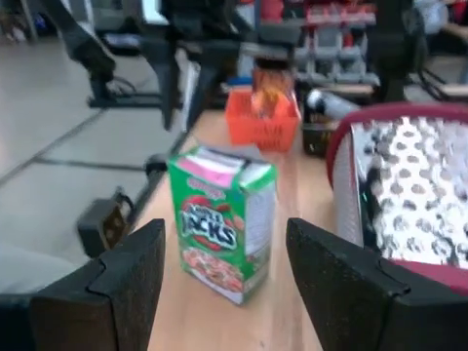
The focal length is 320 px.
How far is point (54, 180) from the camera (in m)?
2.194
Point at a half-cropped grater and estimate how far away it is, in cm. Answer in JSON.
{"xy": [427, 196], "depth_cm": 22.7}
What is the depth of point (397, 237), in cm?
20.9
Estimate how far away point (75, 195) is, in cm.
201.7
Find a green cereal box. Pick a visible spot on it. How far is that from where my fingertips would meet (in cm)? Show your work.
Where the fingertips would meet: at (224, 230), depth: about 10.9 cm
Green cereal box: at (224, 219), depth: about 23.3 cm
Ahead = object depth - fingertip depth = 23.3 - 10.9 = 12.4 cm
Right of the fingertips: about 1.2 cm
Down from the fingertips: about 1.3 cm
Straight-line distance = sqrt(ahead^2 + right^2 + down^2) = sqrt(12.4^2 + 1.2^2 + 1.3^2) = 12.5 cm
